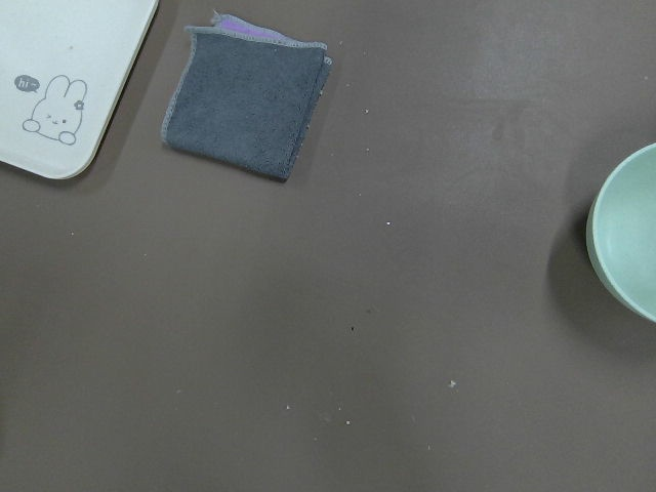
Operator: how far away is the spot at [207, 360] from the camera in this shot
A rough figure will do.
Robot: around 40 centimeters
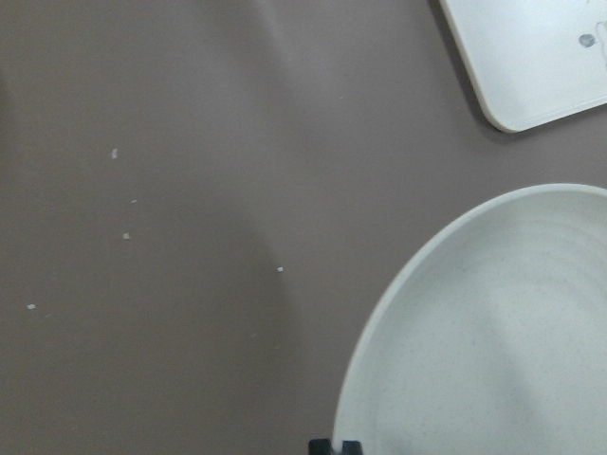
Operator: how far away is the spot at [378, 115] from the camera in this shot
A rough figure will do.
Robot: around 39 centimeters
